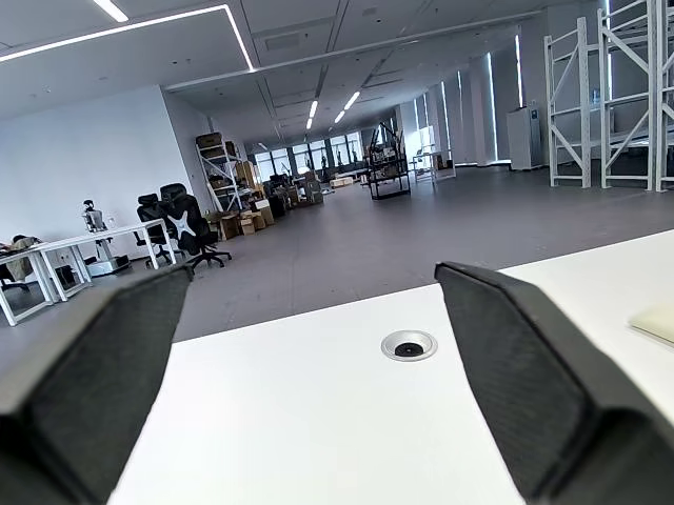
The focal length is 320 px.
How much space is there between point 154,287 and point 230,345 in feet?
1.403

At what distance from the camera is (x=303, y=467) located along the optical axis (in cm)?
25.7

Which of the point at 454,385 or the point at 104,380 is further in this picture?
the point at 454,385

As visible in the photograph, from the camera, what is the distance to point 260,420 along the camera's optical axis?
0.318 meters

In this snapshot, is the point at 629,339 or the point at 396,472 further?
the point at 629,339

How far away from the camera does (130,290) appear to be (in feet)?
0.234

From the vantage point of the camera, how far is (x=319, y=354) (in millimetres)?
413

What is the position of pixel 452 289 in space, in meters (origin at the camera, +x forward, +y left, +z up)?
(0.087, -0.032, -0.006)

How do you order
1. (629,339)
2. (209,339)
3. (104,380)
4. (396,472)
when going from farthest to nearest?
(209,339) → (629,339) → (396,472) → (104,380)

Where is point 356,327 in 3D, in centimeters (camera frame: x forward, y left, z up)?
(46.0, -2.9, -8.7)

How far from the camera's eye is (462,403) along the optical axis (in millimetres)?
292

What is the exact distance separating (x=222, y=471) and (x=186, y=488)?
2.9 centimetres

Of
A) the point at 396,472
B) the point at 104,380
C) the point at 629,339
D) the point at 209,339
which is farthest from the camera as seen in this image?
the point at 209,339

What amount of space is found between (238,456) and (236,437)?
0.025m

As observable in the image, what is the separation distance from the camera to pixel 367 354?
15.53 inches

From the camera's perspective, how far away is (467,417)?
276 millimetres

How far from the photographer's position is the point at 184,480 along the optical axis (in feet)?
0.869

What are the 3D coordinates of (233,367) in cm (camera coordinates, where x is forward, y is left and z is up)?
(41.8, 13.6, -13.2)

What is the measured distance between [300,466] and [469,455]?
0.432 feet

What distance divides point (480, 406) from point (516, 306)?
0.030m

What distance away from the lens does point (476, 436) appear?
25.6cm

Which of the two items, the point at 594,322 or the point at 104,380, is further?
the point at 594,322

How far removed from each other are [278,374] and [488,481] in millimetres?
244
